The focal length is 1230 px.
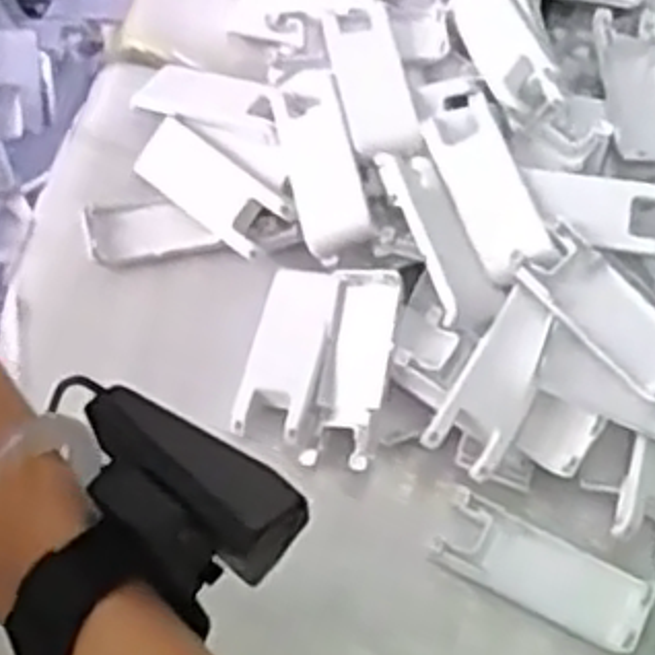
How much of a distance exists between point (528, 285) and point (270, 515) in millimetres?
312

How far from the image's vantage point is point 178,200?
69.6 centimetres

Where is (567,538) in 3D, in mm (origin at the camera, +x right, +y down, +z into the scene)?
(118, 104, 618)

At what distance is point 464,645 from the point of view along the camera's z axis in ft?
1.957

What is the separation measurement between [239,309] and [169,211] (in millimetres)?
69

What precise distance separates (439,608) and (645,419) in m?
0.139

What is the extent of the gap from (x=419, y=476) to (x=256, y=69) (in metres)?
0.260

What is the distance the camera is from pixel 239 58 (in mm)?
734

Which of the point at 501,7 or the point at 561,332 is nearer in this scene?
the point at 561,332

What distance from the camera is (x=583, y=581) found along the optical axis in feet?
1.996

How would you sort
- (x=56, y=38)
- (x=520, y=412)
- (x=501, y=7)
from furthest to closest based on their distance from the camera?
(x=56, y=38), (x=501, y=7), (x=520, y=412)

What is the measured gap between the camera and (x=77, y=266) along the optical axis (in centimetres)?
70.7

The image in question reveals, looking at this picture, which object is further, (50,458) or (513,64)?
(513,64)

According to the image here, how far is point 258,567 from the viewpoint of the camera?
37.3 centimetres

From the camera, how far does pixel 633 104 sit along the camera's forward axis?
0.704 metres

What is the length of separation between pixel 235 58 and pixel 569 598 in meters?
0.364

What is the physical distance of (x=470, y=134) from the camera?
0.660 meters

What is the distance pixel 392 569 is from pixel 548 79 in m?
0.273

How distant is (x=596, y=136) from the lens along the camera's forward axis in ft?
2.208

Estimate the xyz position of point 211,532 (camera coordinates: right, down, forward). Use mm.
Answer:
(-33, 58, 352)

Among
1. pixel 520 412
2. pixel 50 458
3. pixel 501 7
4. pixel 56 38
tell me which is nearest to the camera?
pixel 50 458

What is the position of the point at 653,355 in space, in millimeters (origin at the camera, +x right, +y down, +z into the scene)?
(164, 14, 628)

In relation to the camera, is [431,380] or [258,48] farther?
[258,48]
